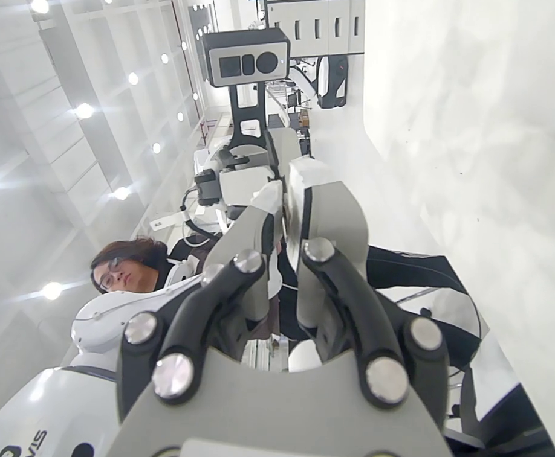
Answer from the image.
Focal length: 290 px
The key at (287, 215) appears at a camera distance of 12 cm.
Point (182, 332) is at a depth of 7 cm.
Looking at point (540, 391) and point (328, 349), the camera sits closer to point (328, 349).
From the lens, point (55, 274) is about 378 cm away.
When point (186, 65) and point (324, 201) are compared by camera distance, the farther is point (186, 65).
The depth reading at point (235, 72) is 21 cm.
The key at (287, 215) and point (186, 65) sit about 687 cm from each other.
